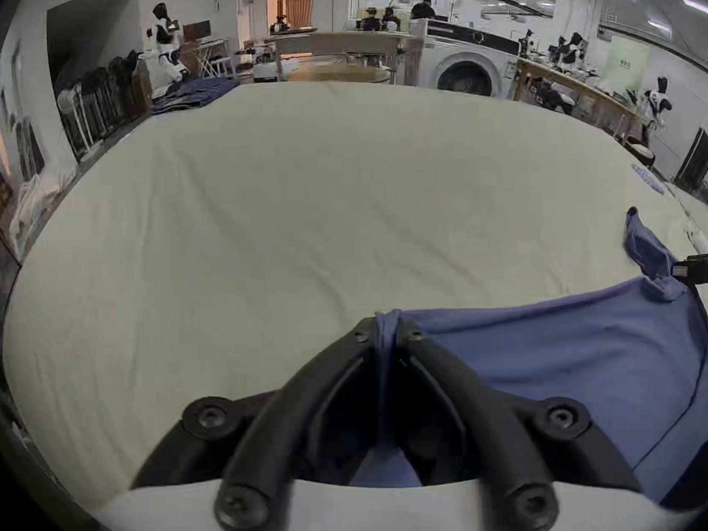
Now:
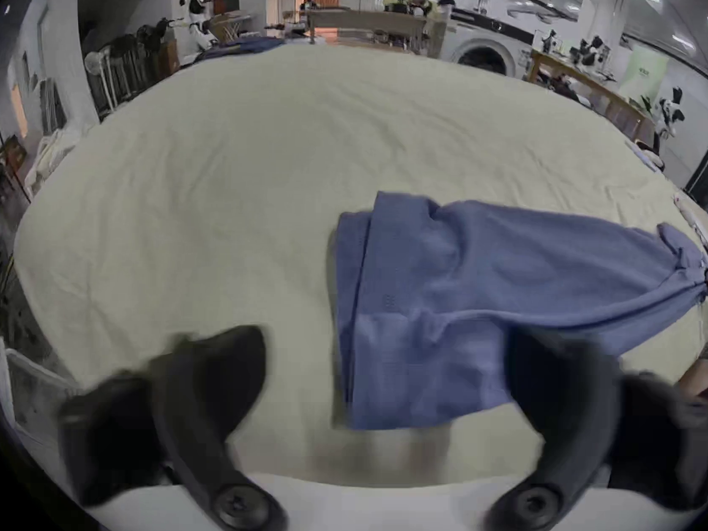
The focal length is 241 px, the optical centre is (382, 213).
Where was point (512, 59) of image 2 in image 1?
[497, 72]
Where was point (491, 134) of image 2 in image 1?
[504, 256]
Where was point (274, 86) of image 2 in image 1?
[200, 187]
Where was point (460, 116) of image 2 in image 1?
[457, 224]
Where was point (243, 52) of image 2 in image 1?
[189, 106]
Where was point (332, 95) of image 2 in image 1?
[269, 211]
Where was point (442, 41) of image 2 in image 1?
[420, 58]
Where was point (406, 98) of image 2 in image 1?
[378, 198]
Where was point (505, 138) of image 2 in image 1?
[523, 257]
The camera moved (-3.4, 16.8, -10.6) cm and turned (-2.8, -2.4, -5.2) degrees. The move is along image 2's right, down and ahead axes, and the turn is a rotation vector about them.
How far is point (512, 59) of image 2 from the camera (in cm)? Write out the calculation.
Match in image 1: (497, 72)
Lens distortion: too large to triangulate
Depth by eye ~ 118.4 cm
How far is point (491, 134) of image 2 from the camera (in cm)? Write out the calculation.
Match in image 1: (504, 256)
Lens distortion: too large to triangulate
Depth by eye ~ 33.4 cm
